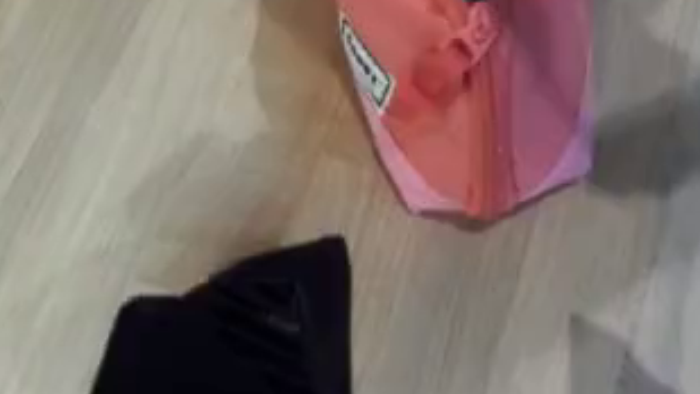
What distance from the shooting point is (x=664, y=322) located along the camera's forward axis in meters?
0.32

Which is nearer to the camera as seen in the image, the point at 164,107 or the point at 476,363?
the point at 476,363

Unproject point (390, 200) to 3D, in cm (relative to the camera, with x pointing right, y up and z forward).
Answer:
(1.6, -0.1, 32.8)

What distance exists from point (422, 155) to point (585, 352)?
97 mm

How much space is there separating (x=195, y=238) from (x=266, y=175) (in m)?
0.04

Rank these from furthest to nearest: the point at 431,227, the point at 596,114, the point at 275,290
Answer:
the point at 596,114
the point at 431,227
the point at 275,290

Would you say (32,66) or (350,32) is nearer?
(350,32)

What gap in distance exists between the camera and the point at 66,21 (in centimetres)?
34.6

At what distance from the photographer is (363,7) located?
11.20 inches

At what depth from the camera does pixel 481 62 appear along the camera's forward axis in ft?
0.84

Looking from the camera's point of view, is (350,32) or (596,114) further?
(596,114)

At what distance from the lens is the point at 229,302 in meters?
0.15

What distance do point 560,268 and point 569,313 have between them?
0.02 meters

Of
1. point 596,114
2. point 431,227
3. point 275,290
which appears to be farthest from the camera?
point 596,114

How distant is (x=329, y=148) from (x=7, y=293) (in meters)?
0.13

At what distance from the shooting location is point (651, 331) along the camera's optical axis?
316 mm

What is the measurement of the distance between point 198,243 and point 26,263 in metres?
0.06

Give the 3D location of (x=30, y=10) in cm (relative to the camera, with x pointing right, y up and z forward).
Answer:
(-13.4, 7.9, 34.7)

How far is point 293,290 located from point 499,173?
15.0 centimetres

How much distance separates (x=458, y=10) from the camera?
25.3cm

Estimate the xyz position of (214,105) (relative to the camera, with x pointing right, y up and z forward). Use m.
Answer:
(-0.056, 0.037, 0.337)

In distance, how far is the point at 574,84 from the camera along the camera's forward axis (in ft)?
0.99

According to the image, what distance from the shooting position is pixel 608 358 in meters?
0.31
